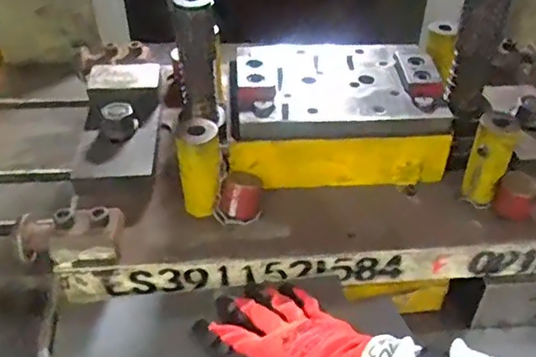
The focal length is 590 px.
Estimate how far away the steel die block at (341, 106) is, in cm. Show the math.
Edges: (229, 115), (452, 115)
Real span ≈ 25.4 cm
Apparent span = 452 - 229 = 223 px
Distance = focal length * real span / apparent span = 590 * 25.4 / 223 = 67.2 cm
